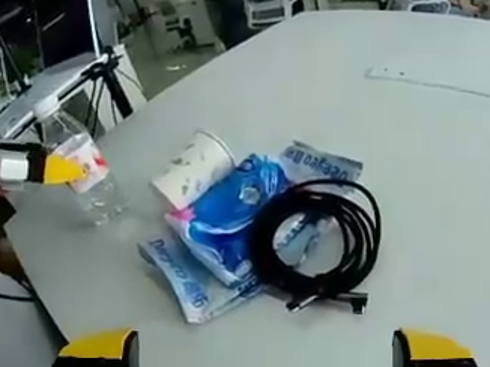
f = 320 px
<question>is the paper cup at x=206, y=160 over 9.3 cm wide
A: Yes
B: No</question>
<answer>B</answer>
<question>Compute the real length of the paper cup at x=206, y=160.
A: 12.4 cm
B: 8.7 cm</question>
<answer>B</answer>
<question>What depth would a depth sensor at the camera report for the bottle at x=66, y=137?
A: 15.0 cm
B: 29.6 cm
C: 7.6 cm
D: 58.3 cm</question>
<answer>B</answer>
